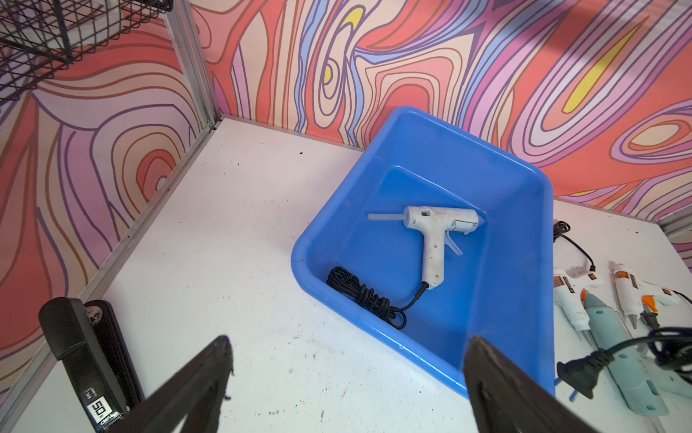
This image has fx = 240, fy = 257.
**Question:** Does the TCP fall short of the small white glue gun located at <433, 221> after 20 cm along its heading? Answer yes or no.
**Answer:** yes

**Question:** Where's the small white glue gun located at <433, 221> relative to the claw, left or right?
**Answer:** right

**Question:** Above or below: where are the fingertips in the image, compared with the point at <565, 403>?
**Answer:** above

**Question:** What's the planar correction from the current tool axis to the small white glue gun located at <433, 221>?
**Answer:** right: 16.1 cm; down: 13.0 cm

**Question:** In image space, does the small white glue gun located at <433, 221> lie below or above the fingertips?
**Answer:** above

